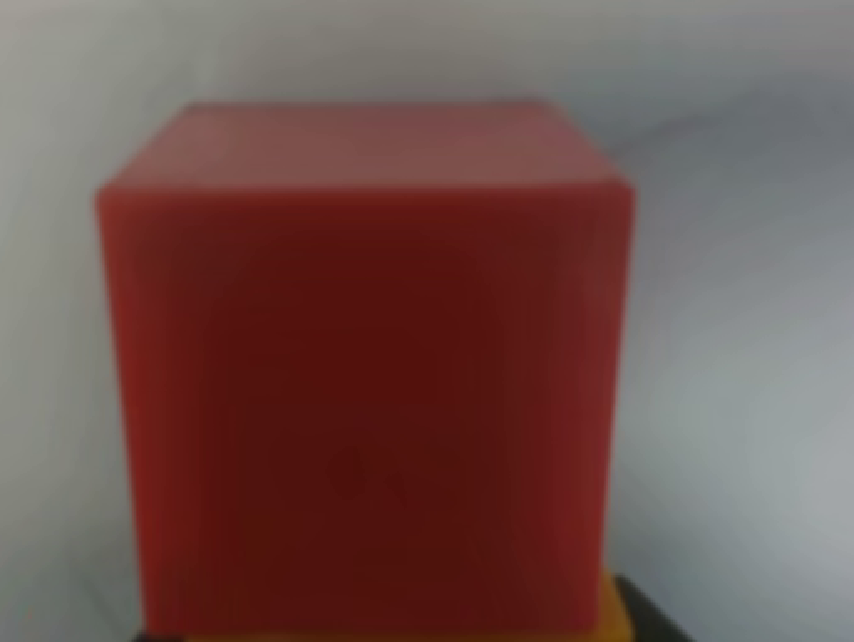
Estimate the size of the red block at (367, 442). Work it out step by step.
Physical size ≈ 5.3 cm
Endpoints: (364, 106), (370, 632)
Size in pixels = √((370 − 364)² + (632 − 106)²) = 526 px
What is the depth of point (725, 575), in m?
0.14
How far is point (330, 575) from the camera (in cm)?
8.6
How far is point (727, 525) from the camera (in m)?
0.13
